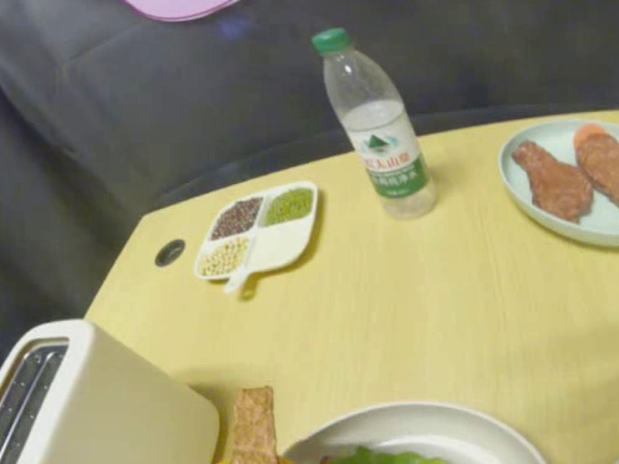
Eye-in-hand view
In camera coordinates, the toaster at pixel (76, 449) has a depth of 17 centimeters.
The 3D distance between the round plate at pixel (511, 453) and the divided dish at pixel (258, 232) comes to 39 centimeters.
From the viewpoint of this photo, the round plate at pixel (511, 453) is 19 centimeters away.
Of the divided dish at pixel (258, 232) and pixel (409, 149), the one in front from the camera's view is pixel (409, 149).
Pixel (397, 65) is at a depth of 54 centimeters.
